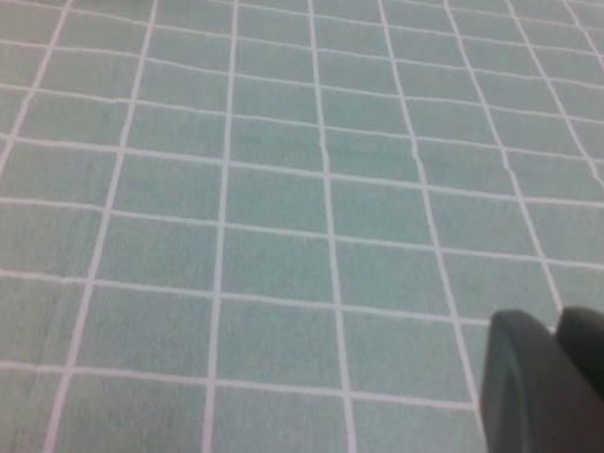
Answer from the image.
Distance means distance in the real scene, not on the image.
The direct distance between the point at x=261, y=56 and the point at x=260, y=94 works out to 1.5 in.
Looking at the point at x=453, y=215 and the point at x=176, y=289, what sits nearer the lens is the point at x=176, y=289.
Relative to the camera, the point at x=260, y=94 sits at a depth of 14.5 in.
From the camera's viewpoint, the farther of the point at x=603, y=415 and the point at x=165, y=51 is the point at x=165, y=51.
The camera's distance to the point at x=261, y=56 comes out to 15.5 in.
The camera sees the point at x=108, y=49 at a depth of 14.5 in.
